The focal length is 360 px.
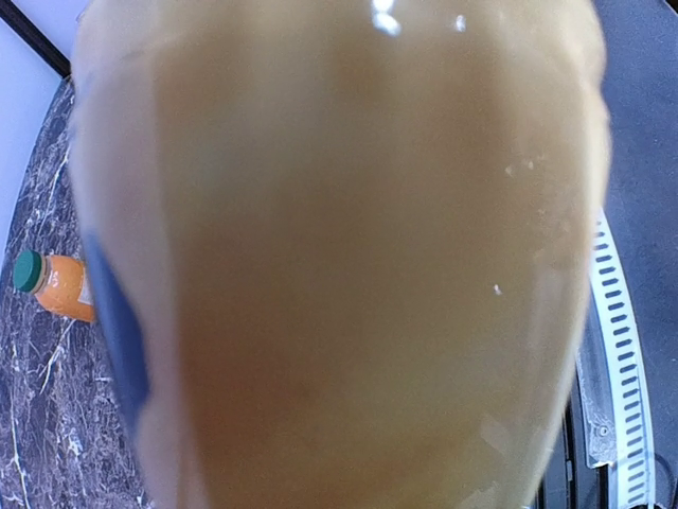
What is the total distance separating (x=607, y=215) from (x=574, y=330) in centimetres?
11.4

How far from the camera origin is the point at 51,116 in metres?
0.547

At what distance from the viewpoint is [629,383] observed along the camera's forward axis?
0.218 metres

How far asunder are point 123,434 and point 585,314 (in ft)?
1.477

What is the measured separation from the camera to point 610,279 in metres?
0.249

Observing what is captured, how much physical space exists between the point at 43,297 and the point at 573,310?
18.60 inches

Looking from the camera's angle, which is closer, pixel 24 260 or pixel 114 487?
pixel 24 260

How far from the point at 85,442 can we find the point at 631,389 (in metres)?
0.548

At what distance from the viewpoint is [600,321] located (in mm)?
242

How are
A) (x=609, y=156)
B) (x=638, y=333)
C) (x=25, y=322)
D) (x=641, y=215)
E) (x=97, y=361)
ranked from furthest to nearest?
(x=25, y=322) > (x=97, y=361) > (x=609, y=156) > (x=641, y=215) > (x=638, y=333)

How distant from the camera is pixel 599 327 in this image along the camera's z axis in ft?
0.790

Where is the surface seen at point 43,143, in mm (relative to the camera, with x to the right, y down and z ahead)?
(-542, -212, 517)

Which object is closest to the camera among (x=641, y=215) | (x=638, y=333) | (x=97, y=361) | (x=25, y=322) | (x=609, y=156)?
(x=638, y=333)

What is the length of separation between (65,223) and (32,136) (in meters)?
0.333

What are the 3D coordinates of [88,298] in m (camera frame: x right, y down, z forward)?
(-0.244, 0.043, 0.310)

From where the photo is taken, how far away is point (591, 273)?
25.4cm

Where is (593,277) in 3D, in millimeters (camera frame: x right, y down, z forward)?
(225, 18, 253)

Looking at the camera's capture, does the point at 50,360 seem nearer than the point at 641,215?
No

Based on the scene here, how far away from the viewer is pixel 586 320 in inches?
9.63

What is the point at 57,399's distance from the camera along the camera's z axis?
33.6 cm

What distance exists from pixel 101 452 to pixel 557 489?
1.454 feet

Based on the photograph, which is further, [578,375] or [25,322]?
[25,322]

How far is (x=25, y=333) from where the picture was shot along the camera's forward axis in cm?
38.1
